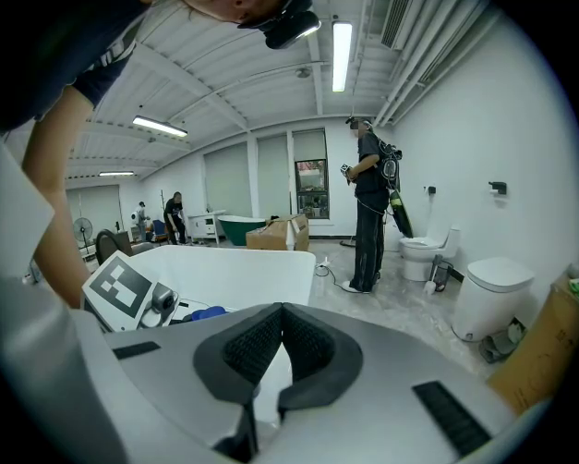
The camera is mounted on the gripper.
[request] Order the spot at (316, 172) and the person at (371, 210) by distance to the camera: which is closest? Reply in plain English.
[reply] Between the spot at (316, 172) and the person at (371, 210), the one closer to the camera is the person at (371, 210).
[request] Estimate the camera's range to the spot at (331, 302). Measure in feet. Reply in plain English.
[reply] Along the camera's viewing axis, the spot at (331, 302) is 3.6 ft out.
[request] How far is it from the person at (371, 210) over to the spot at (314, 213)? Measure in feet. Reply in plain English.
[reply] The Euclidean distance from the person at (371, 210) to the spot at (314, 213) measures 6.7 ft.
